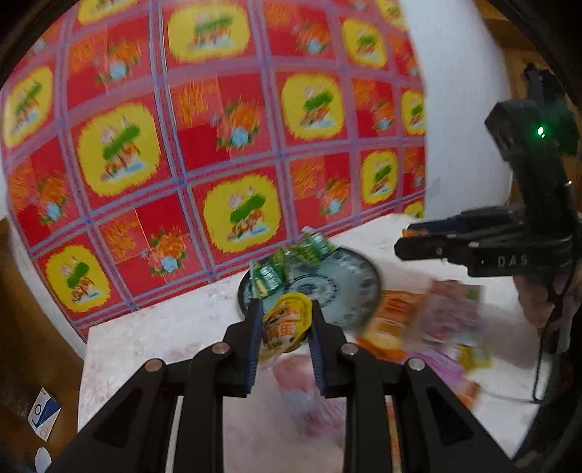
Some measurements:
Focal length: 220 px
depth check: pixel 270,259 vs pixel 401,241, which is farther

pixel 270,259

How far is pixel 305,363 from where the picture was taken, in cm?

14.7

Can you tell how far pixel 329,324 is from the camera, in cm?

9.6

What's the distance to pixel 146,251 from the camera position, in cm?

27.7

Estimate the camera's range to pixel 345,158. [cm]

36.0

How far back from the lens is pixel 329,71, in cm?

27.7

